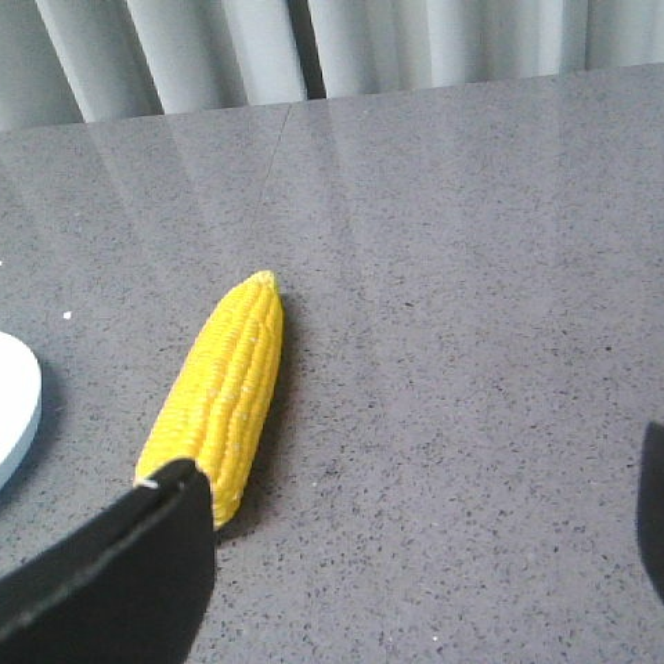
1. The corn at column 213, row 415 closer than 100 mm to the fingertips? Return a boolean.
false
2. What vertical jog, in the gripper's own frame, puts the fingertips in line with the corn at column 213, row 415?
81 mm down
